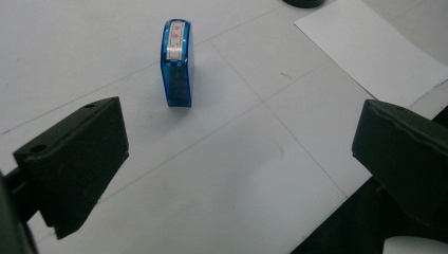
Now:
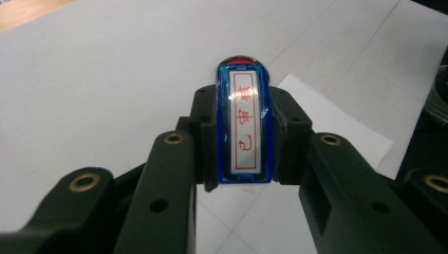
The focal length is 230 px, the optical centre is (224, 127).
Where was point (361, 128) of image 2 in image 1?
[421, 55]
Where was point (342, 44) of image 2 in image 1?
out of view
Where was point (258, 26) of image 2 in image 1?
out of view
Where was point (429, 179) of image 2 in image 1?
on the gripper
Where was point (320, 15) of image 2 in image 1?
out of view
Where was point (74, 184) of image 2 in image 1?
on the gripper
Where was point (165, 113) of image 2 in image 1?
[220, 0]
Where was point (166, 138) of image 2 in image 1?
on the gripper
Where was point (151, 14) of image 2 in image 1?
out of view
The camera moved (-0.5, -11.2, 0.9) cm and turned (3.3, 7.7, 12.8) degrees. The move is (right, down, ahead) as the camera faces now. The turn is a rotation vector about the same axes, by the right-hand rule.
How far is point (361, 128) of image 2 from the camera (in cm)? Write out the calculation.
Same point in image 1: (421, 55)
Lens distortion: small
Without the rotation = (421, 55) rotated by (-3.3, -7.7, -12.8) degrees = (353, 41)
Shift in y = 41 - 128 = -87 px
Pixels from centre = 41 - 127 = -86 px
Depth = (focal length × move down - pixels from centre × move ahead) / shift = (230 × (-11.2) - (-86) × 0.9) / (-87) = (-2576 - (-77.4)) / (-87) = -2498.6 / (-87) = 28.7 cm
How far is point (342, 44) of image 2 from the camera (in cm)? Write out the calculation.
Same point in image 1: out of view, so can't triangulate
Depth ≈ 36.3 cm
